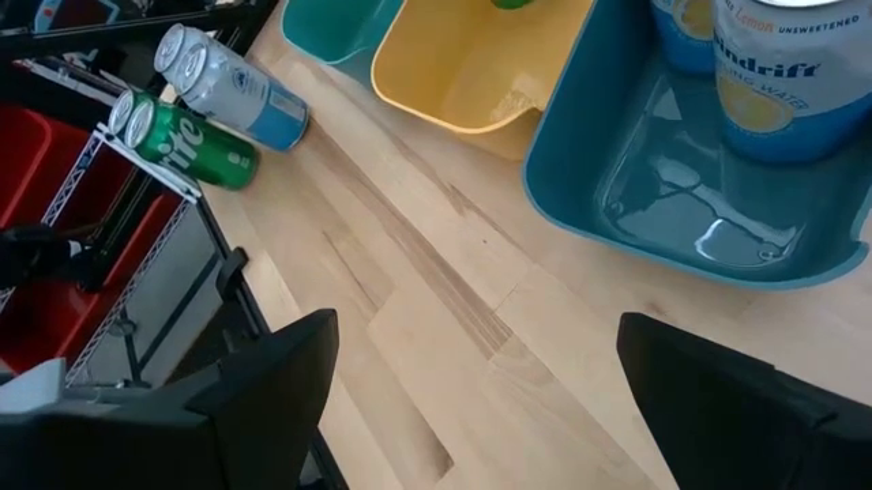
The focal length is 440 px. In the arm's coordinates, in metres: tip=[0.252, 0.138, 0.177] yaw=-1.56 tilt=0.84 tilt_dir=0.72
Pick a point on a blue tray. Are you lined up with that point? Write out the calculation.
Blue tray: pixel (636, 178)
Spot straight below the gripper: (644, 342)
Gap right in the picture ≈ 0.006 m
Gap up in the picture ≈ 0.101 m
Picture right, in the arm's axes = (cos(yaw), sin(yaw)) = (cos(-1.56), sin(-1.56)) = (0.011, -1.000)
Picture up, in the arm's axes = (-sin(yaw), cos(yaw)) = (1.000, 0.011)
Move = gap right × picture right + gap up × picture up = 0.006 × (0.011, -1.000) + 0.101 × (1.000, 0.011) = (0.101, -0.005) m
Target = tip + move = (0.252, 0.138) + (0.101, -0.005) = (0.353, 0.133) m
Distance to move = √(0.101² + (-0.005)²) = 0.101 m
Lined up (within 0.02 m)? 0.101 ≥ 0.02, so no
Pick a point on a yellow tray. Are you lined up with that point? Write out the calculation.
Yellow tray: pixel (470, 56)
Spot straight below the gripper: (644, 342)
Gap right in the picture ≈ -0.111 m
Gap up in the picture ≈ 0.240 m
Picture right, in the arm's axes = (cos(yaw), sin(yaw)) = (cos(-1.56), sin(-1.56)) = (0.011, -1.000)
Picture up, in the arm's axes = (-sin(yaw), cos(yaw)) = (1.000, 0.011)
Move = gap right × picture right + gap up × picture up = -0.111 × (0.011, -1.000) + 0.240 × (1.000, 0.011) = (0.239, 0.114) m
Target = tip + move = (0.252, 0.138) + (0.239, 0.114) = (0.491, 0.252) m
Distance to move = √(0.239² + 0.114²) = 0.265 m
Lined up (within 0.02 m)? 0.265 ≥ 0.02, so no
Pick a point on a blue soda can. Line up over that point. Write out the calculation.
Blue soda can: pixel (228, 90)
Spot straight below the gripper: (644, 342)
Gap right in the picture ≈ -0.317 m
Gap up in the picture ≈ 0.235 m
Picture right, in the arm's axes = (cos(yaw), sin(yaw)) = (cos(-1.56), sin(-1.56)) = (0.011, -1.000)
Picture up, in the arm's axes = (-sin(yaw), cos(yaw)) = (1.000, 0.011)
Move = gap right × picture right + gap up × picture up = -0.317 × (0.011, -1.000) + 0.235 × (1.000, 0.011) = (0.232, 0.320) m
Target = tip + move = (0.252, 0.138) + (0.232, 0.320) = (0.484, 0.458) m
Distance to move = √(0.232² + 0.320²) = 0.395 m
Lined up to begin with (within 0.02 m)? 0.395 ≥ 0.02, so no
